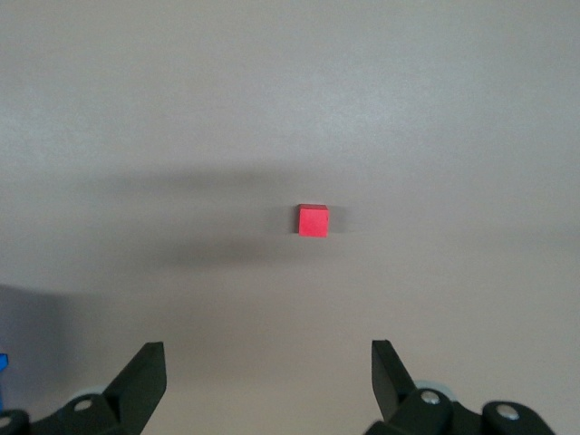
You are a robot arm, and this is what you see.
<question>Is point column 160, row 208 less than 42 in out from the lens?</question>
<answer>yes</answer>
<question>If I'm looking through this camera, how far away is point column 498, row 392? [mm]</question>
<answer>I'd say 525 mm.</answer>
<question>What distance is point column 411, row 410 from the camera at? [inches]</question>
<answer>That's 3.9 in.</answer>
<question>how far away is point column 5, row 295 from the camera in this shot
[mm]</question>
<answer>It's 492 mm away.</answer>
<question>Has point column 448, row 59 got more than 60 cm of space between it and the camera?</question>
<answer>no</answer>
